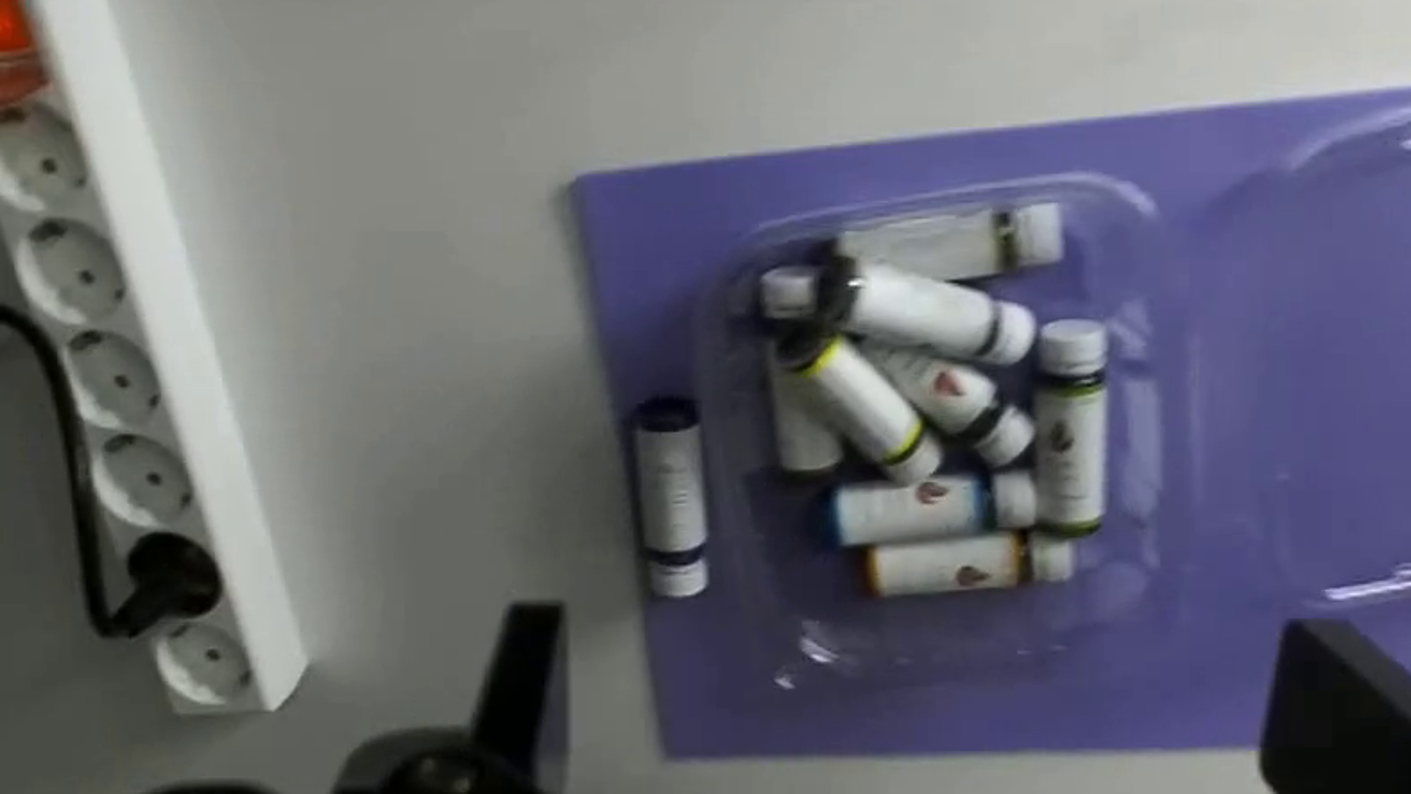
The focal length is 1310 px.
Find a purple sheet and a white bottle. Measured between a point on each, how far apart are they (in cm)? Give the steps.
Purple sheet: pixel (1354, 285), depth ≈ 46.2 cm
White bottle: pixel (1075, 345), depth ≈ 46.2 cm
Difference across the image ≈ 10.0 cm
Depth difference = 46.2 - 46.2 = 0.0 cm
Total distance = √(difference across the image² + depth difference²) = √(10.0² + 0.0²) = 10.0 cm
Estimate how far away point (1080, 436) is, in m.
0.475
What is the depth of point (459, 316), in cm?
51.0
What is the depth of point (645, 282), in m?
0.493
